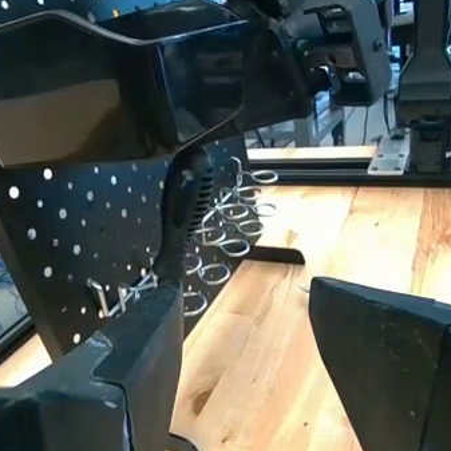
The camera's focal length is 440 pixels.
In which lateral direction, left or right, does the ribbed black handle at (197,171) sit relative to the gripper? left
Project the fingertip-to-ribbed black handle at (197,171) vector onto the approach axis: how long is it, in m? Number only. 0.148
